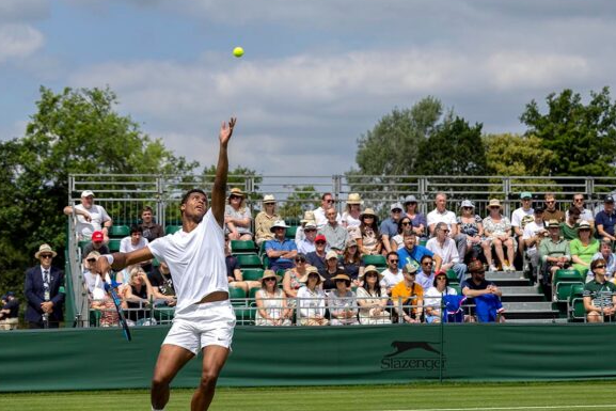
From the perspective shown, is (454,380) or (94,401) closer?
(94,401)

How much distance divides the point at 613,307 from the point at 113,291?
12.3 m

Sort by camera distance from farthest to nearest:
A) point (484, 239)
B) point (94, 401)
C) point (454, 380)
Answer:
point (484, 239) > point (454, 380) > point (94, 401)

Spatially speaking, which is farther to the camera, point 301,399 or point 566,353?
point 566,353

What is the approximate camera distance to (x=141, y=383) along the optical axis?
18248mm

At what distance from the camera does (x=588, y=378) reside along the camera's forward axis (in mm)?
19549

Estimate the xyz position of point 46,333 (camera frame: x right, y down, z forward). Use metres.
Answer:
(-4.58, 2.24, 18.05)

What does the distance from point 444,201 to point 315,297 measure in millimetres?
5777

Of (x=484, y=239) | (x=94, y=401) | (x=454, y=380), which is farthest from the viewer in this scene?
(x=484, y=239)

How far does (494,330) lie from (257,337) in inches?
176

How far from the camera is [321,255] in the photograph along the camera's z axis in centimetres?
2097

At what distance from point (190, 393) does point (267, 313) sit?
7.61ft

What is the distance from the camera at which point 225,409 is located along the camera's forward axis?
14.2 meters

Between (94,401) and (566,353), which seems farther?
(566,353)

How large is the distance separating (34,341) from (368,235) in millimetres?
8003

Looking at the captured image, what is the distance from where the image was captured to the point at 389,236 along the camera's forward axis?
75.3 ft

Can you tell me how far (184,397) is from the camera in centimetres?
1650

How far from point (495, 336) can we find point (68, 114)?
60041 mm

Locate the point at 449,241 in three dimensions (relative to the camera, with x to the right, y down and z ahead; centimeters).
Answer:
(309, 79, 2229)

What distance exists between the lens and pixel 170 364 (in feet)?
30.7

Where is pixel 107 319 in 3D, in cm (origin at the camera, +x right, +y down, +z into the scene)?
(-373, 213, 1916)

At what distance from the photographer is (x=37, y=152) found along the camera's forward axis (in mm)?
72770

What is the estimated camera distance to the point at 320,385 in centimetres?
1895
